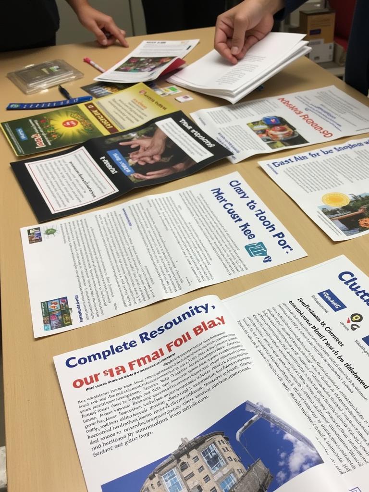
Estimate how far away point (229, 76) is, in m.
1.104
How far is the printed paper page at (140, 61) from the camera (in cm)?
120.8
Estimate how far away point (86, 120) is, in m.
0.979
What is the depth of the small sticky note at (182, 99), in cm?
107.9
